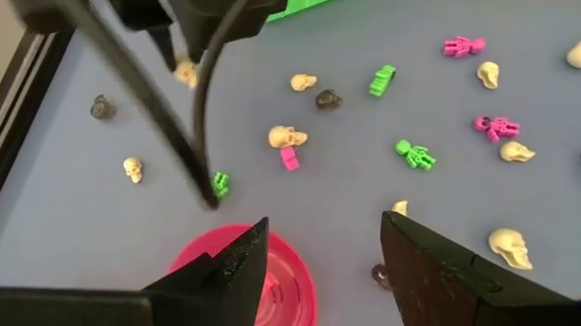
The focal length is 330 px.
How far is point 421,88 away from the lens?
311mm

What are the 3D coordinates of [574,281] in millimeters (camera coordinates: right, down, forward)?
(216, 91, 249)

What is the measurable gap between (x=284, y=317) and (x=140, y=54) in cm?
31.4

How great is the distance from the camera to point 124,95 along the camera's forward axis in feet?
1.165

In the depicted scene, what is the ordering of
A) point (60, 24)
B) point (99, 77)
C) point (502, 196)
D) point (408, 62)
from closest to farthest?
point (60, 24) < point (502, 196) < point (408, 62) < point (99, 77)

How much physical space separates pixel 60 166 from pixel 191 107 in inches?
6.02

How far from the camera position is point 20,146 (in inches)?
13.94

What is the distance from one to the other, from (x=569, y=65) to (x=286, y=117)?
0.260 meters

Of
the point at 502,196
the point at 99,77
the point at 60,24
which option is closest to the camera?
the point at 60,24

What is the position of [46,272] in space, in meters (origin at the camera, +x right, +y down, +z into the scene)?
(-0.235, 0.106, 0.309)

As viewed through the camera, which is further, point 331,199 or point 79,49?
point 79,49

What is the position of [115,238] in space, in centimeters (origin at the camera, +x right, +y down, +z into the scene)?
(-16.7, 7.2, 30.9)

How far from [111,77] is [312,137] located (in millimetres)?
238

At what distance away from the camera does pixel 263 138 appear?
1.044 ft

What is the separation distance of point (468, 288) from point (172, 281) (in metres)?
0.056

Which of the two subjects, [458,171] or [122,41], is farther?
[122,41]

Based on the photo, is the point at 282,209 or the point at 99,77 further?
the point at 99,77

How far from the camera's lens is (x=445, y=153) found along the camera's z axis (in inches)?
11.43

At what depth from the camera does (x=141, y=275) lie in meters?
0.296

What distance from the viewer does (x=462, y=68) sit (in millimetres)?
312

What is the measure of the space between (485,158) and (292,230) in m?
0.178

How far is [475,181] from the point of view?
11.02 inches

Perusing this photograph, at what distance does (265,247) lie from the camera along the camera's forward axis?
9.5 cm
